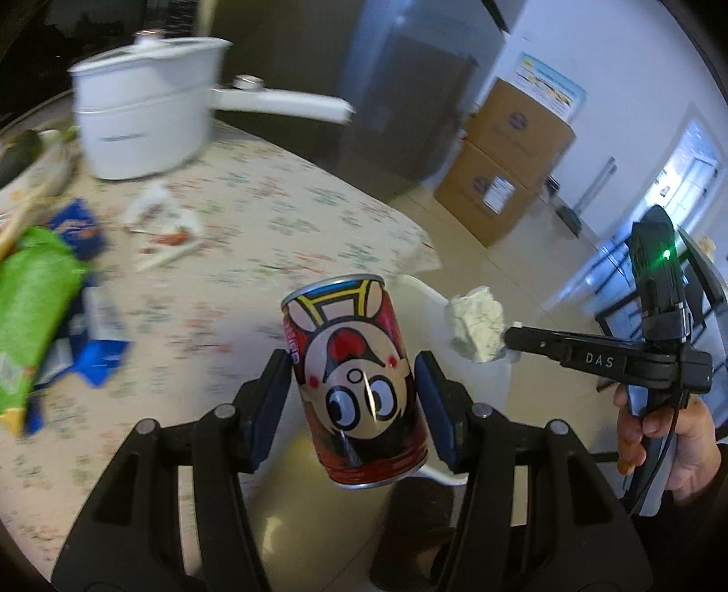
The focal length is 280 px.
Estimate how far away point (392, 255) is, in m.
0.324
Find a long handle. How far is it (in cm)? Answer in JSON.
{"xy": [292, 104], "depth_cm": 33.6}
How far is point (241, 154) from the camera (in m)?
0.375
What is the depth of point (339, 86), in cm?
41.7
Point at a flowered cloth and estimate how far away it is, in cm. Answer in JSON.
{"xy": [282, 227], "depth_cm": 30.1}
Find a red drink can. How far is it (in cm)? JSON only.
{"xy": [357, 387], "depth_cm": 9.3}
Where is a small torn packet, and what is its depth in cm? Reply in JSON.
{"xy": [159, 218], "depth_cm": 22.6}
